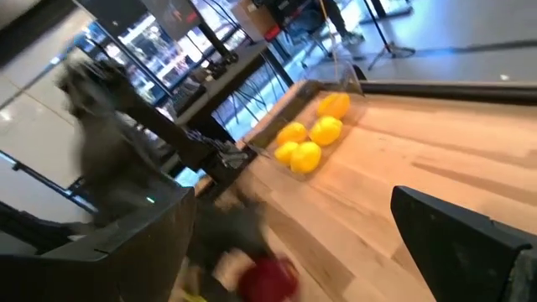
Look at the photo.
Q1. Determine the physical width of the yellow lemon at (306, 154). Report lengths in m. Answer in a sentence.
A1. I'd say 0.056 meters.

